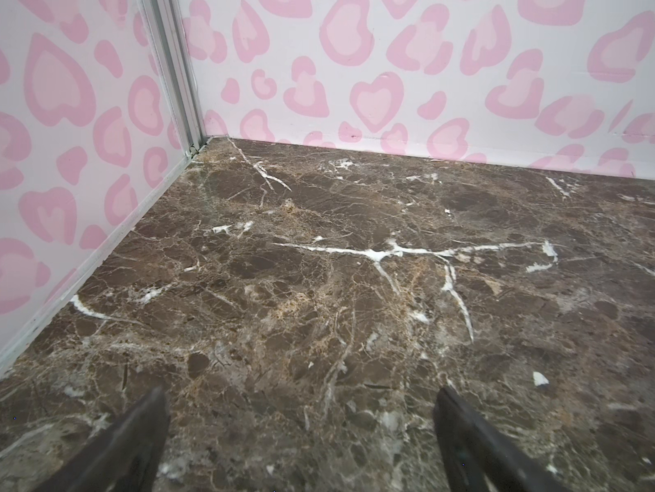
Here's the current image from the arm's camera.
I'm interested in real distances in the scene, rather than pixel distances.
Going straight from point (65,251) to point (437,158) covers 50.1 cm.
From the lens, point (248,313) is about 21.9 cm away.
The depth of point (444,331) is 22.3 cm.
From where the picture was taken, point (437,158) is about 44.7 cm away.
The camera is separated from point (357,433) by 17.1 cm.
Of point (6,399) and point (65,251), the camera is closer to point (6,399).
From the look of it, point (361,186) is 35.1 cm from the camera.
